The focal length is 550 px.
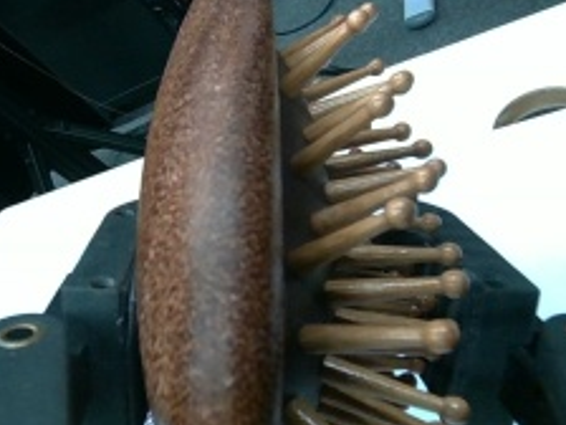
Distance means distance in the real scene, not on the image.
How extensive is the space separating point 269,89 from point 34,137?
1610mm

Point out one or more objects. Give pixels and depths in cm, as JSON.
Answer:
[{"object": "wooden hairbrush", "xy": [210, 284], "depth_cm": 5.9}]

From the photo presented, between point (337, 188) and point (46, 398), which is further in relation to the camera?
point (337, 188)

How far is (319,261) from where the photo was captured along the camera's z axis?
0.254 feet

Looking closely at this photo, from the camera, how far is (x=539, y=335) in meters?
0.079

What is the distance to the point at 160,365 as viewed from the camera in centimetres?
6.0

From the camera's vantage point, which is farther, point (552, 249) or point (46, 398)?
point (552, 249)

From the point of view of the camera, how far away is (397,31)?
1358mm

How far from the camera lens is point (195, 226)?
0.061 meters

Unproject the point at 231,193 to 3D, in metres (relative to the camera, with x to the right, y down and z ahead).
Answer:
(-0.006, -0.002, 0.061)

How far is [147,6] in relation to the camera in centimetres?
150.9

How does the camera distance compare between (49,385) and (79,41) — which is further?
(79,41)

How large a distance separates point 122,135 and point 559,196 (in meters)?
1.491

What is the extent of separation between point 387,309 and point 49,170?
5.527 feet

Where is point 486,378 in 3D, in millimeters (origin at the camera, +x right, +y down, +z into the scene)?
(29, 24, 82)

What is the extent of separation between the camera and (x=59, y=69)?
158.1 cm

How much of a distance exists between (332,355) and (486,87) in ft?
0.956

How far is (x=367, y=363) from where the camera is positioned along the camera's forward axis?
0.082m
